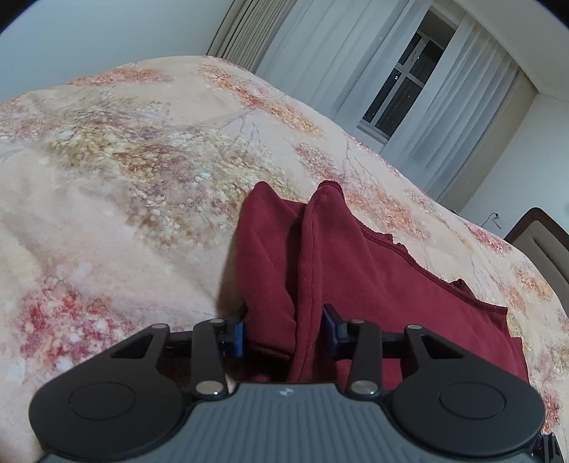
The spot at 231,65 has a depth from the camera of 524 mm.
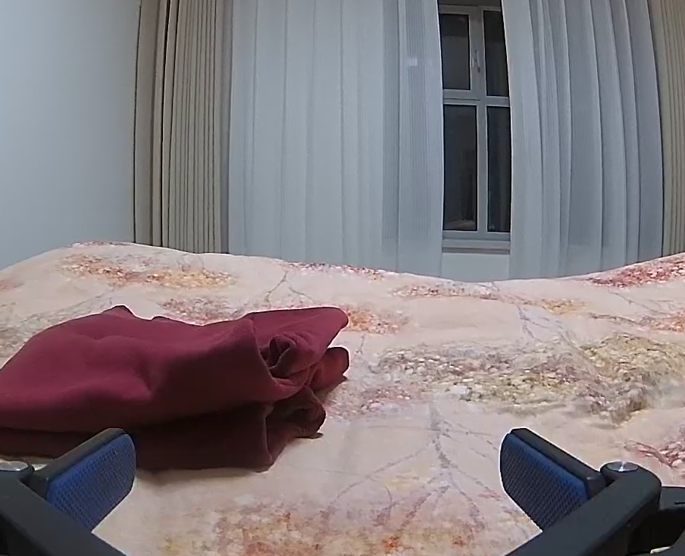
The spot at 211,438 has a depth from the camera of 281 mm.
